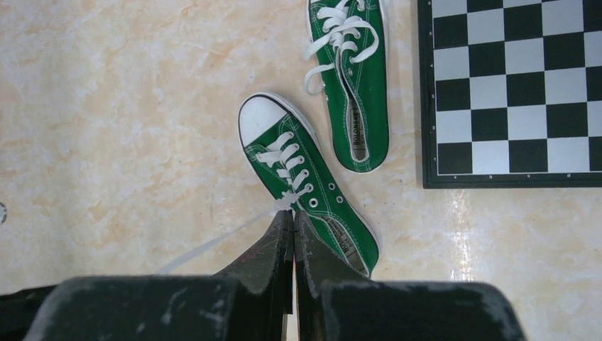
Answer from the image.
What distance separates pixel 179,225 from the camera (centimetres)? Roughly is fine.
45
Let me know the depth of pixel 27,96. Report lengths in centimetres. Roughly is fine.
53
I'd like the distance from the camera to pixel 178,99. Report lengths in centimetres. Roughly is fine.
46
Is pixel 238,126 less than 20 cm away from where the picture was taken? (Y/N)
N.
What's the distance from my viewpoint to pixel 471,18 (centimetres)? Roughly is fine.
34
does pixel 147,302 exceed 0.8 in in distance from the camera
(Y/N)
Y.
